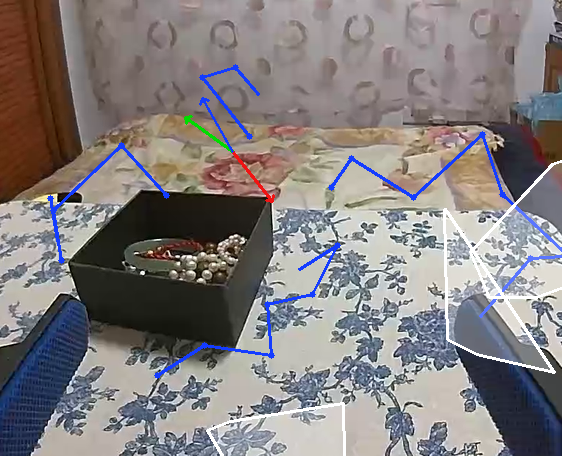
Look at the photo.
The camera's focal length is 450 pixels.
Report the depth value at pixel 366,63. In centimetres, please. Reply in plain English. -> The camera sees pixel 366,63 at a depth of 203 centimetres.
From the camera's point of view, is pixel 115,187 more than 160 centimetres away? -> No
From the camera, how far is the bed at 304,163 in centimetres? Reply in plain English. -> The camera depth at the bed at 304,163 is 129 centimetres.
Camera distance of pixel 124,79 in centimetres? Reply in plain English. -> In camera coordinates, pixel 124,79 has a depth of 220 centimetres.
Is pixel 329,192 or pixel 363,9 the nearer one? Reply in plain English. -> Of pixel 329,192 and pixel 363,9, the lower depth value goes to pixel 329,192.
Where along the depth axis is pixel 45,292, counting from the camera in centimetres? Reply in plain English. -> From the viewpoint of this photo, pixel 45,292 is 37 centimetres away.
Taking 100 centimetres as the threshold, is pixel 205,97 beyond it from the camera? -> Yes
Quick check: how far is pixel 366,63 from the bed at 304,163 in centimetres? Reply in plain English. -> The segment joining pixel 366,63 and the bed at 304,163 has a length of 101 centimetres.
